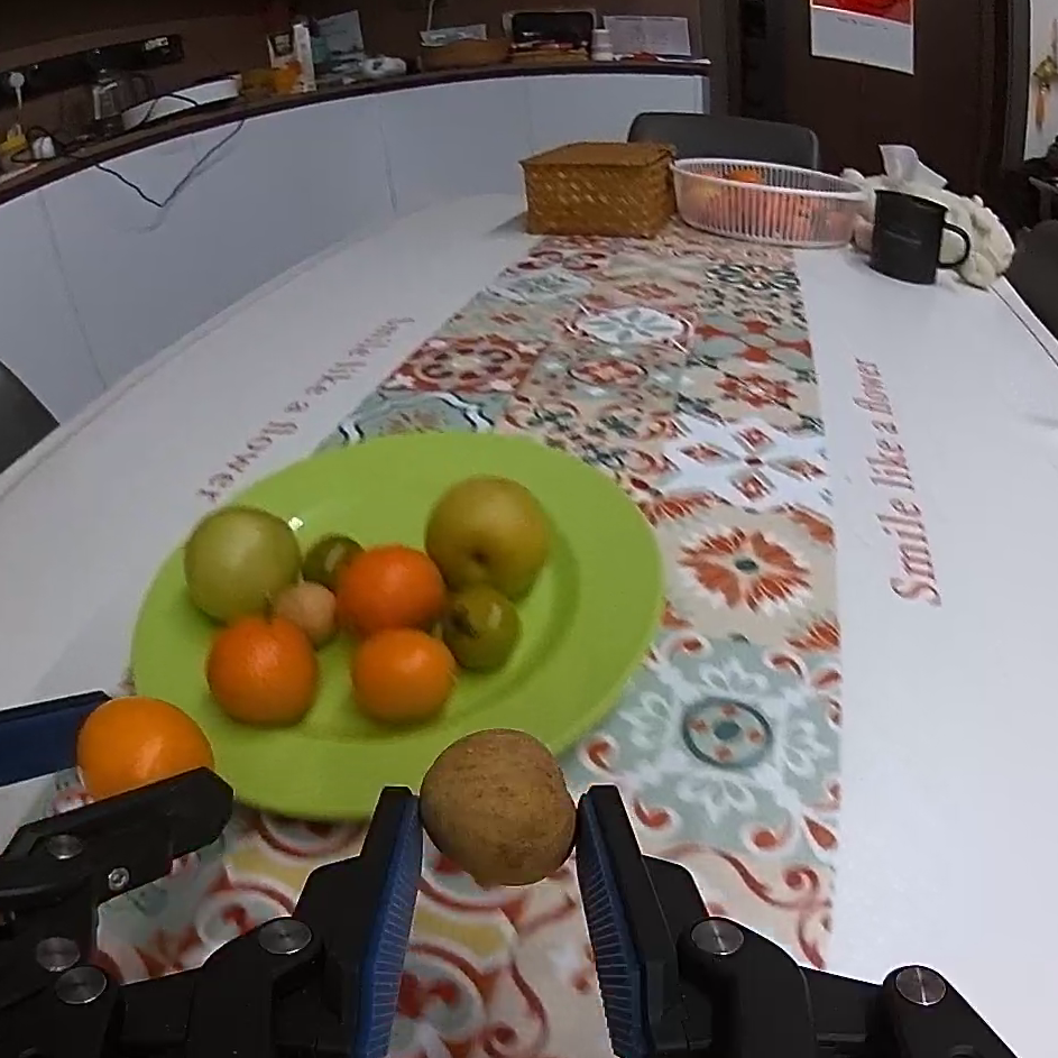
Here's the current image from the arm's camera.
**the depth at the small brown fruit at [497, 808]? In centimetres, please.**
Close to 10.5 cm.

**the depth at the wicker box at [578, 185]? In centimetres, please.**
Close to 68.2 cm.

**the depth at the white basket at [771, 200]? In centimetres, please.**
Close to 63.4 cm.

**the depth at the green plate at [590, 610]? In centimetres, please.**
Close to 25.8 cm.

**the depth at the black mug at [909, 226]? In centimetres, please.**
Close to 55.7 cm.

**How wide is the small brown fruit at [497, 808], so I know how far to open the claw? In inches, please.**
About 0.9 in.

